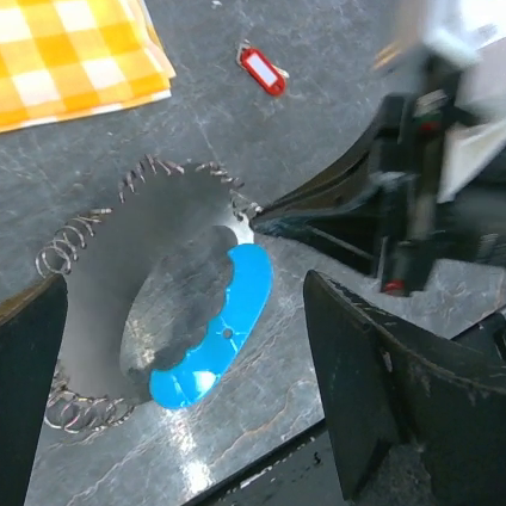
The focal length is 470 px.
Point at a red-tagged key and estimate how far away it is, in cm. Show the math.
Pixel: (263, 71)
Edges: (238, 46), (284, 90)
Size in the image = sqrt((284 - 238)^2 + (90 - 46)^2) = 64 px
Actual size: about 5.5 cm
Depth = focal length * actual size / size in the image = 470 * 5.5 / 64 = 40.4 cm
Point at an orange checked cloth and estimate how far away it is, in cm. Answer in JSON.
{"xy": [30, 34], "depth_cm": 32.9}
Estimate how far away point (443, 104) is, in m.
0.167
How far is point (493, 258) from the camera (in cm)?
21.0
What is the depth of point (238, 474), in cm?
31.4
